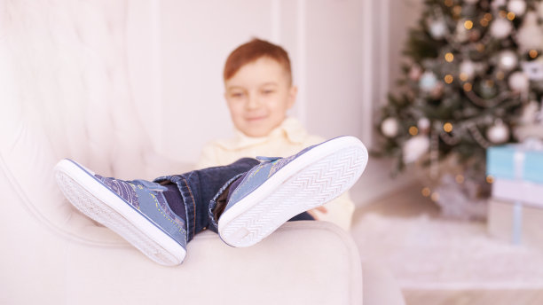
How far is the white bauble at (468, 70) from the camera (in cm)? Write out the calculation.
Endpoints: (467, 59), (467, 78)
Real size ≈ 9.4 cm
Apparent size = 78 - 59 = 19 px
Focal length ≈ 500 px
Depth = focal length · real size / apparent size = 500 · 9.4 / 19 = 247.4 cm
